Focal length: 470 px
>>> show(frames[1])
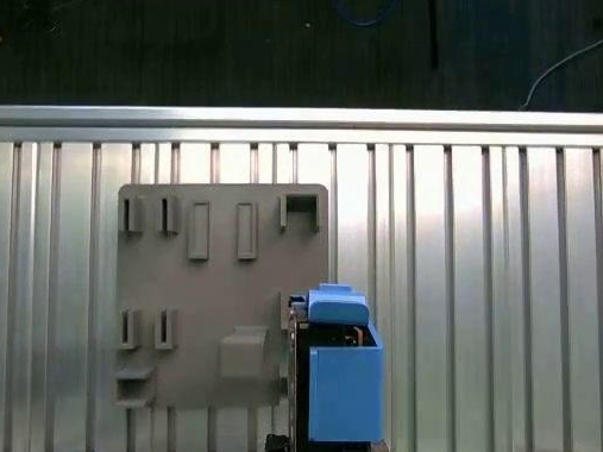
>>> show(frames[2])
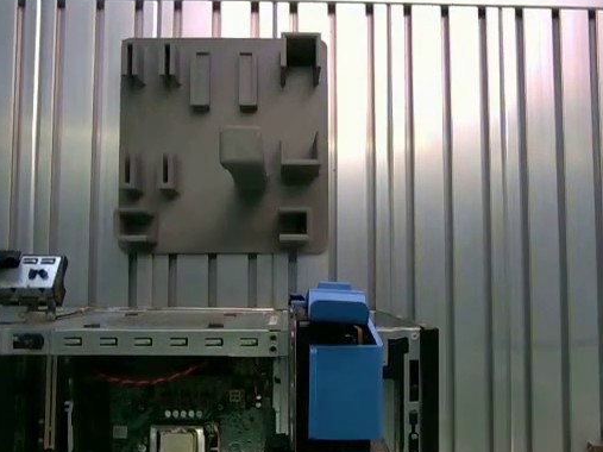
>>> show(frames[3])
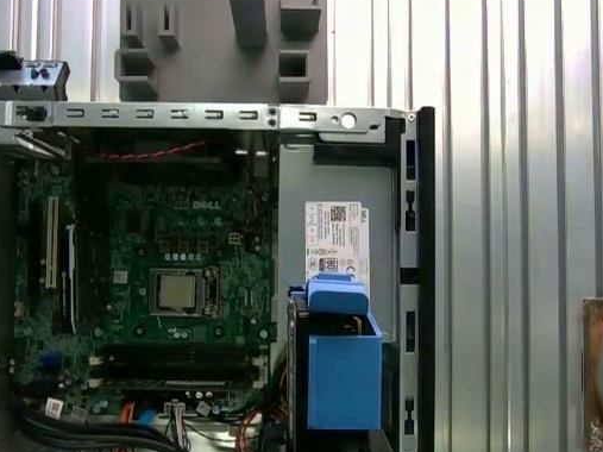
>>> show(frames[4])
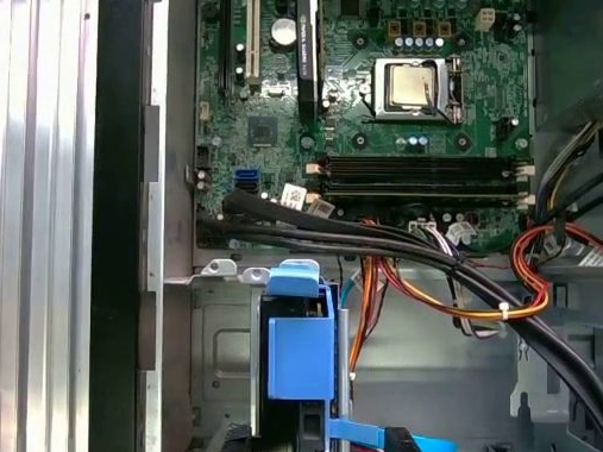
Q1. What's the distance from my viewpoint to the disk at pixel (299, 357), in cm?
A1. 15.1 centimetres

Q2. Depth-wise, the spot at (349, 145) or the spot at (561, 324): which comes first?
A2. the spot at (561, 324)

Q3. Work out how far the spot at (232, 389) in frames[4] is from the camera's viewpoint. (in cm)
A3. 34.3 centimetres

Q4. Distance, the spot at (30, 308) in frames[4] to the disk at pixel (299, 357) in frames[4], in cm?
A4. 28.8 centimetres

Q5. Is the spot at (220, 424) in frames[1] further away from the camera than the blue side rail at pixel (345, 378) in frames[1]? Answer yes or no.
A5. yes

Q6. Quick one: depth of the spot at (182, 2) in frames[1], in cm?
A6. 135.9 centimetres

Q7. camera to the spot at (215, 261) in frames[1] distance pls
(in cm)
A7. 45.7 centimetres

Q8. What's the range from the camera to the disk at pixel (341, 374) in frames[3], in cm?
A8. 12.4 centimetres

